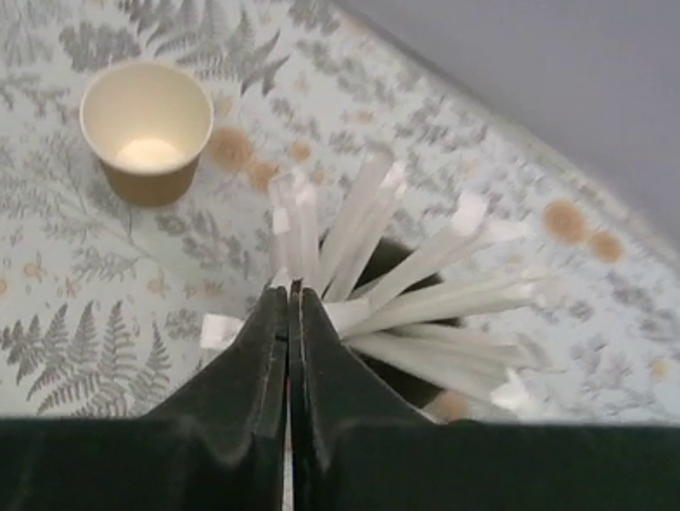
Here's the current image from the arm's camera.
Looking through the camera, the surface at (646, 295) is about 0.586 meters away.
Looking through the camera, the surface at (352, 21) is about 0.618 meters away.
Looking through the camera, the surface at (134, 104) is about 0.474 meters away.
